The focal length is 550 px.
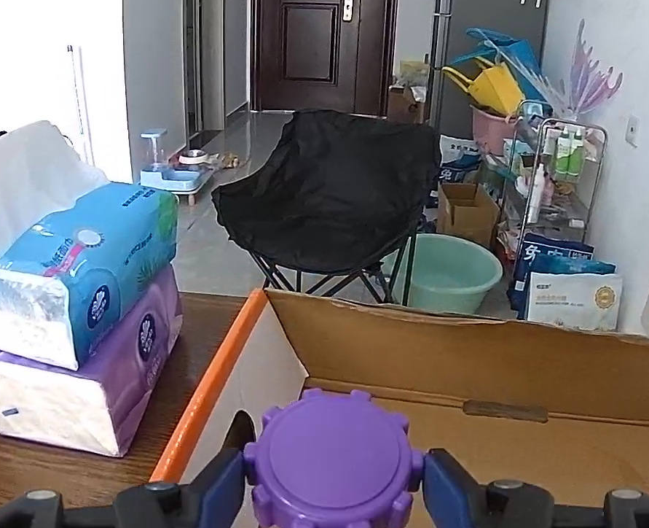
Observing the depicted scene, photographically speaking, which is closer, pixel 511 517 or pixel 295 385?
pixel 511 517

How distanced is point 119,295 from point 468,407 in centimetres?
21.9

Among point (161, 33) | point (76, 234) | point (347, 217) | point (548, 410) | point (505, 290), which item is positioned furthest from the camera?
point (161, 33)

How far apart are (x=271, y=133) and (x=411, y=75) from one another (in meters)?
1.18

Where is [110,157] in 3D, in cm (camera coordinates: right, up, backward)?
(-103.0, 53.4, -246.6)

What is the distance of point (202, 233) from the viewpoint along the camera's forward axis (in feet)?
7.55

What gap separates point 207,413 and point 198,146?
3.31 metres

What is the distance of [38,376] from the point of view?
255mm

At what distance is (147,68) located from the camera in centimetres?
255.7

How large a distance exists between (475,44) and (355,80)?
1896 mm

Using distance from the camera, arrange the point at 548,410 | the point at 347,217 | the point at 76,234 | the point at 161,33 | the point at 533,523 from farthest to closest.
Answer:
the point at 161,33 > the point at 347,217 > the point at 548,410 > the point at 76,234 > the point at 533,523

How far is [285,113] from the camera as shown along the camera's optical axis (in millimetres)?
4319

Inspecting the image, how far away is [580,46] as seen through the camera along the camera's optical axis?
1909 millimetres

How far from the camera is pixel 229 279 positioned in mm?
1974

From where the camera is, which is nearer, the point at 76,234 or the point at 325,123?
the point at 76,234

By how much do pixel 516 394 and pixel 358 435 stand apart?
0.691 feet

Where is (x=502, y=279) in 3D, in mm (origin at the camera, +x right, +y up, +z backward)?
(607, -45, -1799)

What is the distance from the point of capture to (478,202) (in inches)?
84.52

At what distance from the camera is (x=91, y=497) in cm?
25.4

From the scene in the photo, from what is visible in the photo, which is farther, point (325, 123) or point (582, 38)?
point (582, 38)

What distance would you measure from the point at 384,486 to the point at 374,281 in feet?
4.84

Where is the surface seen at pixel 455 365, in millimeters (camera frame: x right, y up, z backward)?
(79, -60, -316)

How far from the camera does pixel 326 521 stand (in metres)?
0.12
